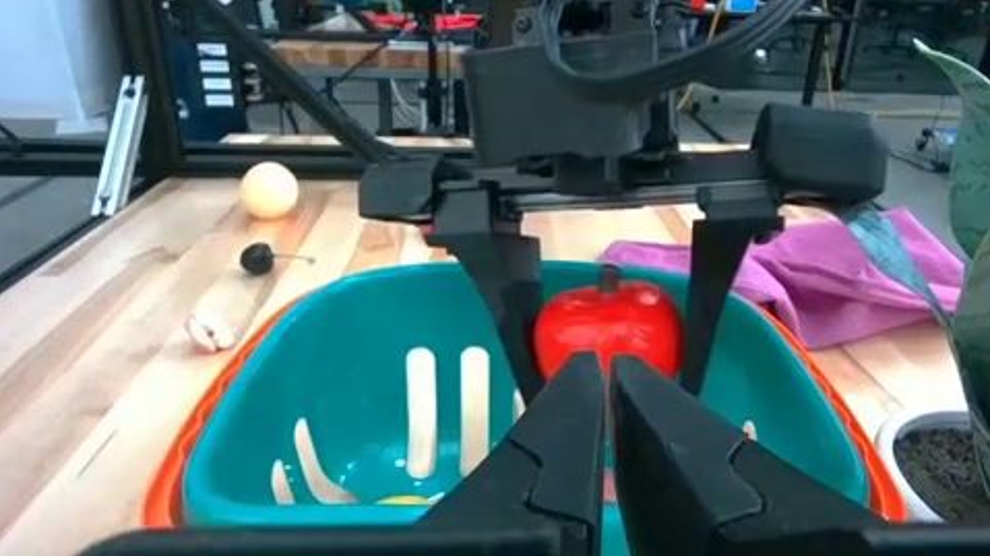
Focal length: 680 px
(1) Please report the distance between the fingertips and the red fruit at <612, 319>.
Solution: 129mm in a straight line.
